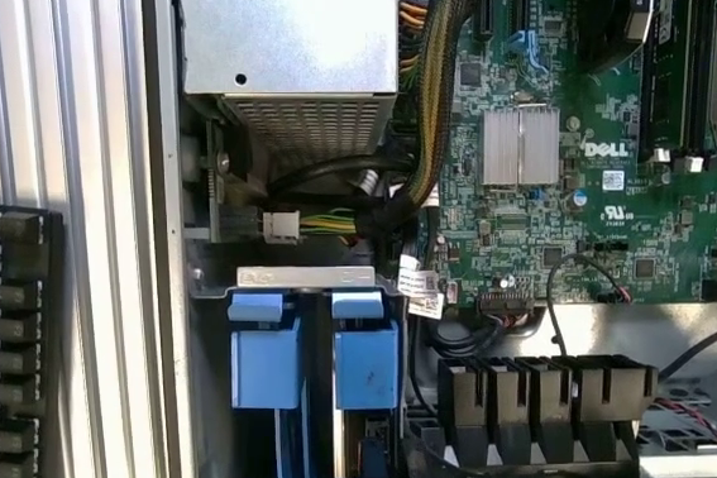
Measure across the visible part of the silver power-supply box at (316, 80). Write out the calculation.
Actual size ≈ 6.2 cm
Opposite edges: (185, 80), (396, 80)
Size in pixels = 396 − 185 = 211 px
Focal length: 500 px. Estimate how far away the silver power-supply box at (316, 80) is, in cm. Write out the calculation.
Depth = focal length × actual size ÷ size in pixels = 500 × 6.2 ÷ 211 = 14.7 cm
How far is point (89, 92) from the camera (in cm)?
30.5
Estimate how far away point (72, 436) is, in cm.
33.1
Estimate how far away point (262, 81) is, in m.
0.145
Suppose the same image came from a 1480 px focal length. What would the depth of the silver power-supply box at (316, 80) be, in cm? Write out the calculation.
Depth = focal length × actual size ÷ size in pixels = 1480 × 6.2 ÷ 211 = 43.5 cm
